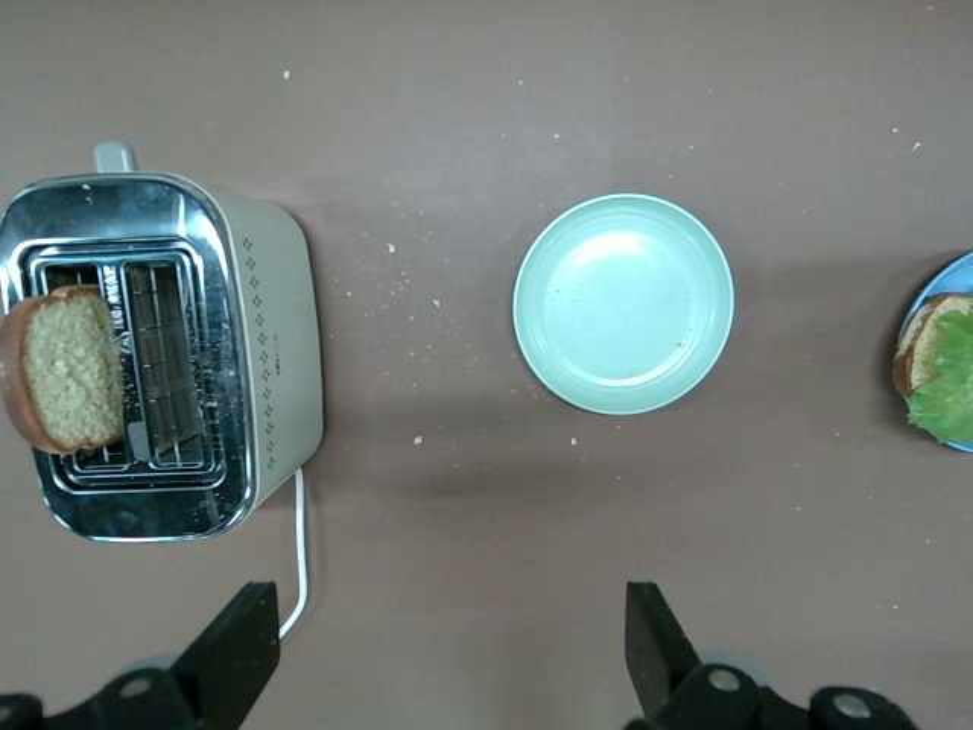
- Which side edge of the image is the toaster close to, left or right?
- Left
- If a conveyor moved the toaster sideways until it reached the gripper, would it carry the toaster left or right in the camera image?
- Right
